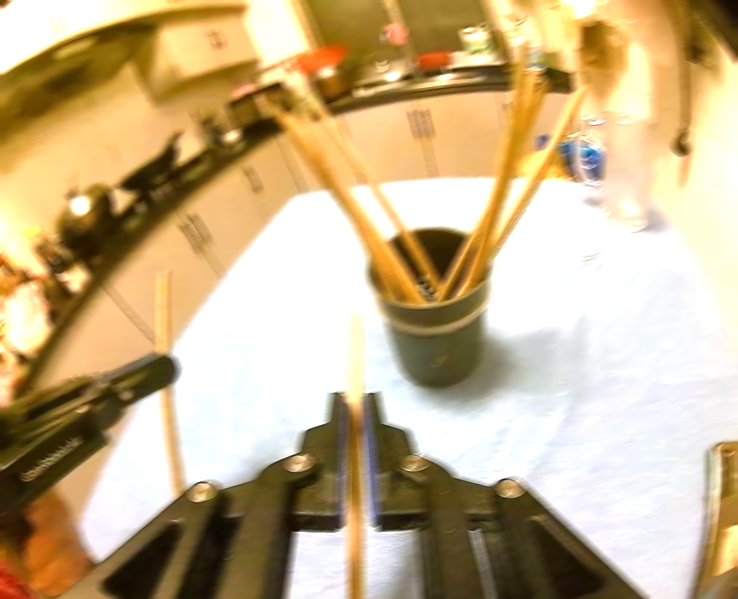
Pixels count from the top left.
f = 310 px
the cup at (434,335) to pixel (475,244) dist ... 63 millimeters.
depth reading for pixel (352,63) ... 1402 millimeters.
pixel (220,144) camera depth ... 1465 millimeters.
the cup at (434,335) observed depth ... 185 millimeters.
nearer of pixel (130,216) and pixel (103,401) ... Pixel (103,401).
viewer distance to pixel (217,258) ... 1108 millimeters.
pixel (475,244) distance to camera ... 187 millimeters.
